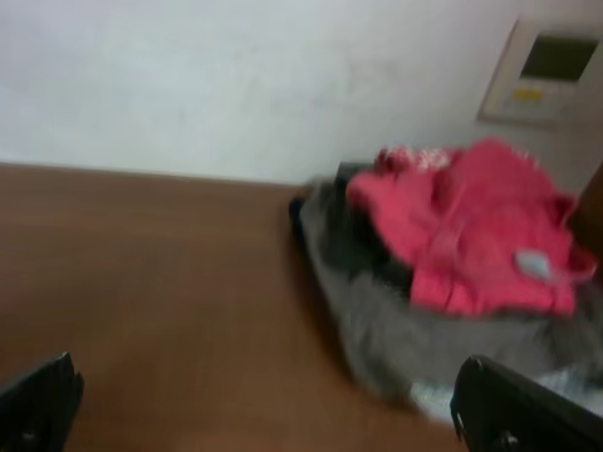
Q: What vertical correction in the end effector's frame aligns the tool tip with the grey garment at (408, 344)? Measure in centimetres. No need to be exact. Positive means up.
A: -14
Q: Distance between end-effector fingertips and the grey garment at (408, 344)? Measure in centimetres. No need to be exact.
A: 25
